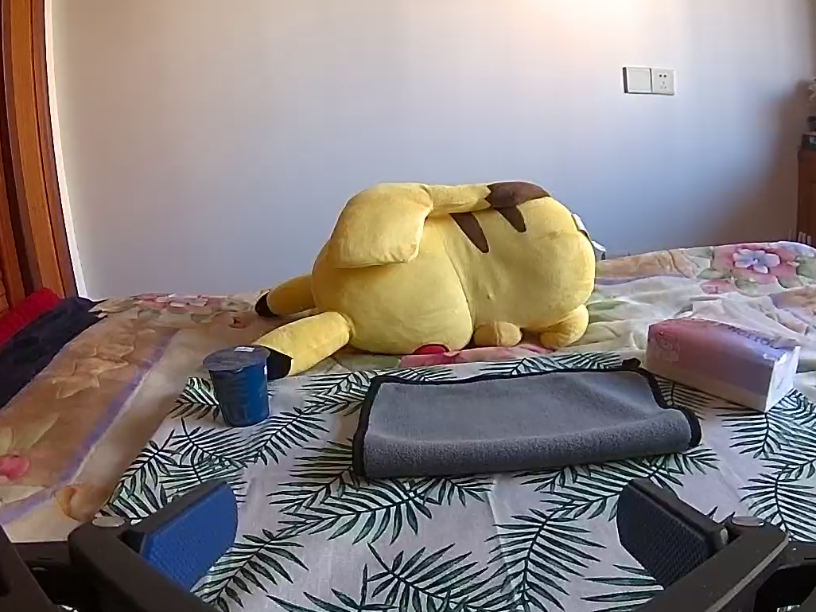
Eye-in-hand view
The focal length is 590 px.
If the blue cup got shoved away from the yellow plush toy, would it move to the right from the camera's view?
no
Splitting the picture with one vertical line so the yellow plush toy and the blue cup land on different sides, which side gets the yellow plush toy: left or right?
right
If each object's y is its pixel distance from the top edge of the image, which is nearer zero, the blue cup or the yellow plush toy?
the yellow plush toy
